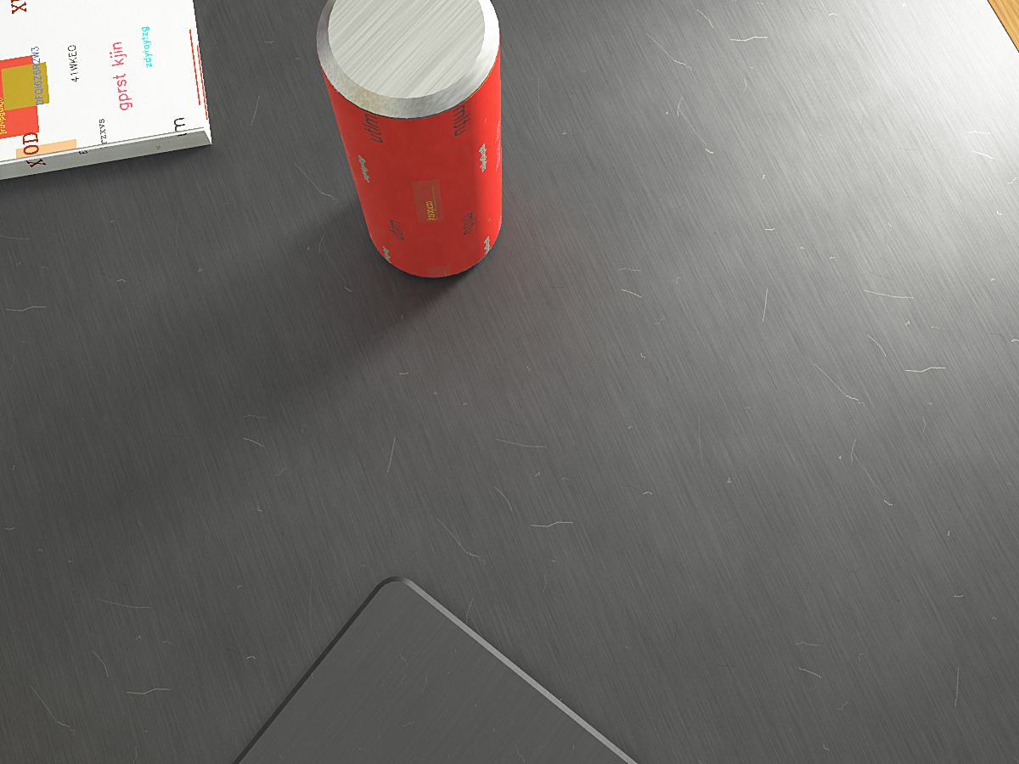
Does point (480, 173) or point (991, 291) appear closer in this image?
point (480, 173)

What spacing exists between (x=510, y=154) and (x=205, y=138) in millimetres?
122

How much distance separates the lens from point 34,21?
0.47 metres

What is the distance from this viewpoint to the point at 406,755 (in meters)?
0.40

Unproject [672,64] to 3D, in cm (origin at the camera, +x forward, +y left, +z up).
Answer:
(48.1, -6.8, 13.1)

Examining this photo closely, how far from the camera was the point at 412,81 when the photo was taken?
12.94 inches

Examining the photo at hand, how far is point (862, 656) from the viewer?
0.42 metres

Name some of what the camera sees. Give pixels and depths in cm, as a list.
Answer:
- can (419, 125): 33.4 cm

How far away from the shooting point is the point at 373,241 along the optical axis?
0.45m

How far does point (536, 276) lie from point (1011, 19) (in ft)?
3.94

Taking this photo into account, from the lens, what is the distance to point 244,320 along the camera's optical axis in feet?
1.48

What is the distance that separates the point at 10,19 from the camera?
1.550ft

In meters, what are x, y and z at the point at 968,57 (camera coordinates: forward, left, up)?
(0.482, -0.190, 0.134)

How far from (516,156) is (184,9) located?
14.8 cm

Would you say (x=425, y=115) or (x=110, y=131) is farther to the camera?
(x=110, y=131)

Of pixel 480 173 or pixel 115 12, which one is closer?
pixel 480 173

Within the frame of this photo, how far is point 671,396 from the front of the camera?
0.44 metres

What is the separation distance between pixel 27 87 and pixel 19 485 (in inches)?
6.27
